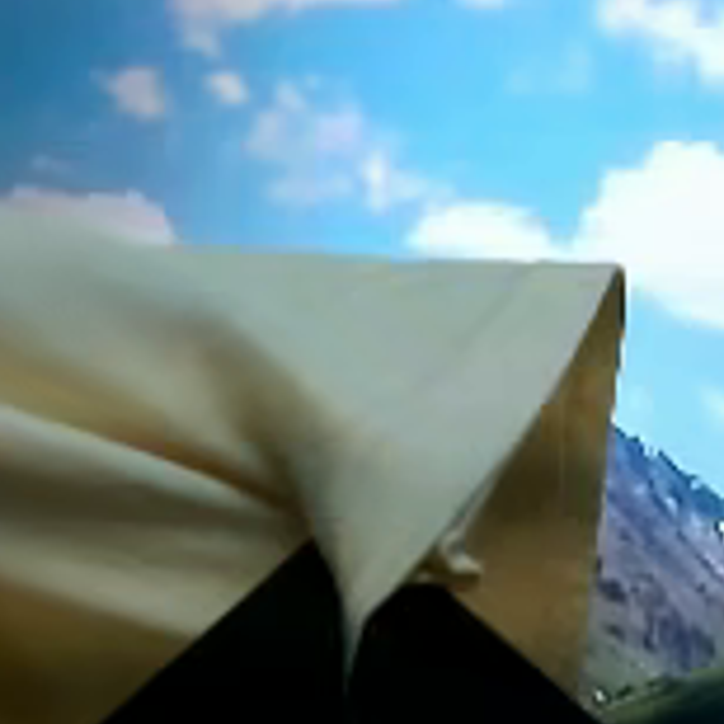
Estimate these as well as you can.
How far does the camera sit from the point at [505, 199]? -> 31.6 centimetres
How far does the camera sit from the point at [44, 209]? -> 35.6 centimetres
How far does the camera sit from the point at [688, 439]? -> 30.1 centimetres
How far does the camera sit from the point at [655, 157]? -> 30.4 centimetres
How far does the camera sit from the point at [312, 138]? -> 33.2 centimetres
